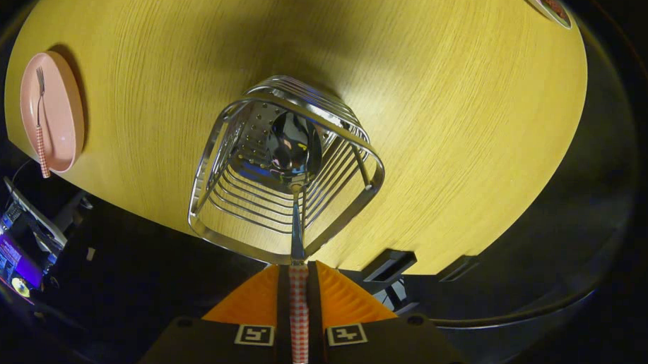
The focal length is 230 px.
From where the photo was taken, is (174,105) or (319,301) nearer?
(319,301)

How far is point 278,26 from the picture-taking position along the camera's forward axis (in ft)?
0.42

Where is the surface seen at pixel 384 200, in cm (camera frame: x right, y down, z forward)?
(6.3, 2.2, 23.5)

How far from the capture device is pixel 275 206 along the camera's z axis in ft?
0.78

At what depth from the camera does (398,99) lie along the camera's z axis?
16.8cm

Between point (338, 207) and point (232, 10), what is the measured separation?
231 mm

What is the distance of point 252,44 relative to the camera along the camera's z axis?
0.14 meters

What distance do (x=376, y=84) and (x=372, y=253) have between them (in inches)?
9.42

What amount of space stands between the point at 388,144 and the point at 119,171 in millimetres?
313

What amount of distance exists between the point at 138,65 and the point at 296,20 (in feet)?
0.50

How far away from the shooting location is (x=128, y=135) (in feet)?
0.59

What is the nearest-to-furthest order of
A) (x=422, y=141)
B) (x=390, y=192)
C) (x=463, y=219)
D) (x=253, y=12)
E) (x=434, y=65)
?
(x=253, y=12), (x=434, y=65), (x=422, y=141), (x=390, y=192), (x=463, y=219)

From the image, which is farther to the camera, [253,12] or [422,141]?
[422,141]

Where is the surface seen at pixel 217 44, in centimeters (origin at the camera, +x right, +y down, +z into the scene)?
(-7.9, -12.2, 13.4)

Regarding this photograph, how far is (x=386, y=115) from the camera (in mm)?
177

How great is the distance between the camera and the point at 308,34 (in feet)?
0.44

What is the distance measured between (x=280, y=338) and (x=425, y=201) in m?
0.22

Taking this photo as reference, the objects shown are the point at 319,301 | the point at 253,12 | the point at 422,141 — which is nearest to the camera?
the point at 319,301

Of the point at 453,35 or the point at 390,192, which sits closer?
the point at 453,35

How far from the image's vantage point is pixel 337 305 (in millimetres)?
92

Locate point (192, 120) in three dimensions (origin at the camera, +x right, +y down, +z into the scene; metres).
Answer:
(-0.116, -0.062, 0.175)

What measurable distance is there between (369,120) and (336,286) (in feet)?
0.47

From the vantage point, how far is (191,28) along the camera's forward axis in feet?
0.40
